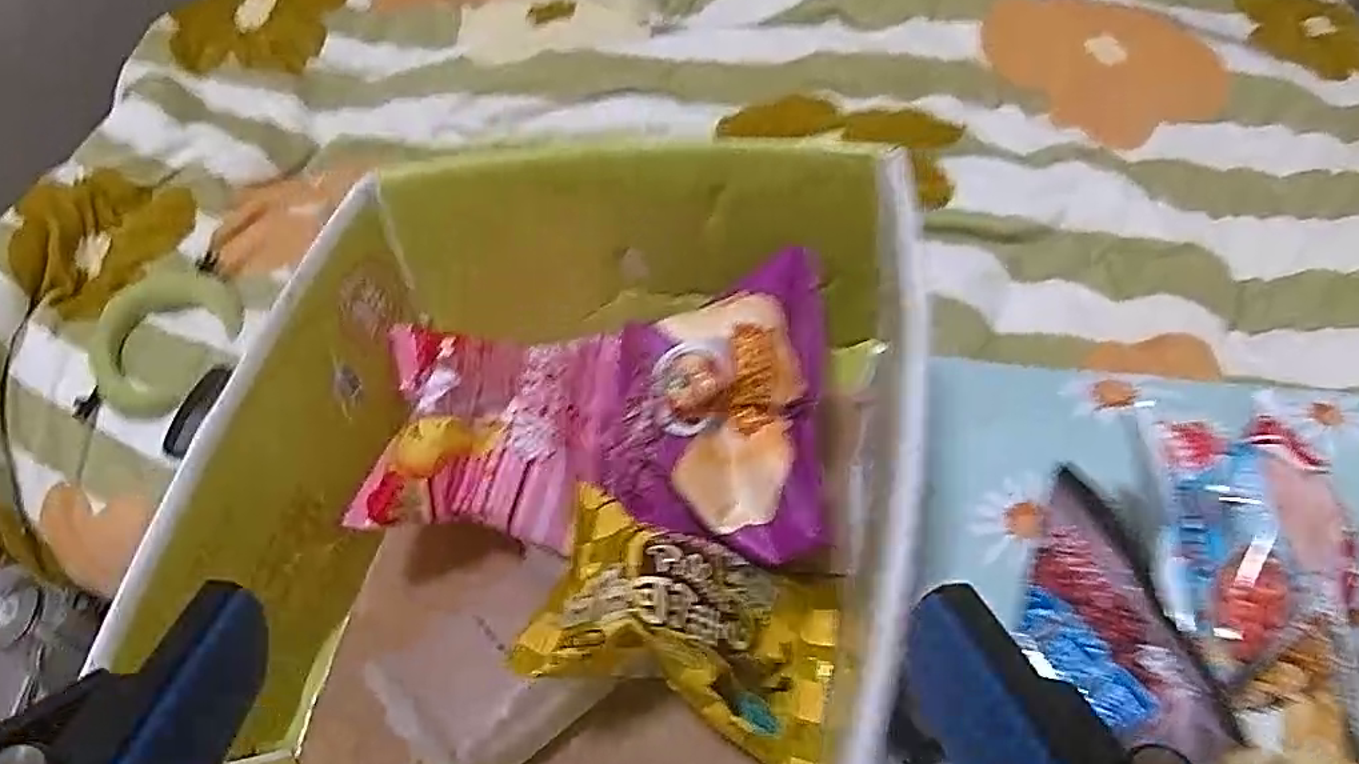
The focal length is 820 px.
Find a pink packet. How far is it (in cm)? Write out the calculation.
Location: (500, 442)
Edges: (470, 521), (493, 341)
Size in pixels = √((493 − 470)² + (521 − 341)²) = 181 px
Actual size ≈ 7.9 cm
Depth = focal length × actual size ÷ size in pixels = 820 × 7.9 ÷ 181 = 35.8 cm
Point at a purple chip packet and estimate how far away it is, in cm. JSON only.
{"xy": [715, 447], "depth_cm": 30.1}
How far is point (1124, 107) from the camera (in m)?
0.688
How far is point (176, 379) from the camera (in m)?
0.808
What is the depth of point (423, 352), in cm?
38.3
